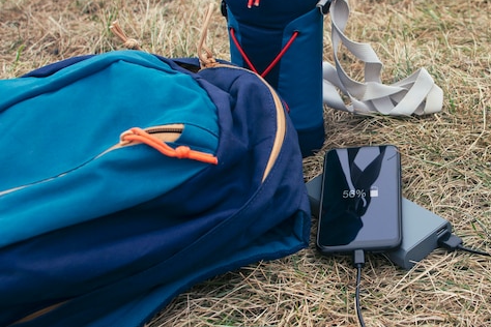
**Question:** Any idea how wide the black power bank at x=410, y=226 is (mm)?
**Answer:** Maybe 59mm.

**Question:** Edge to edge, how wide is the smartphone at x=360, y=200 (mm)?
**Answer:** It's about 80mm across.

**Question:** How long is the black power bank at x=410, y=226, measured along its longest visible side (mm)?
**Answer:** around 138mm

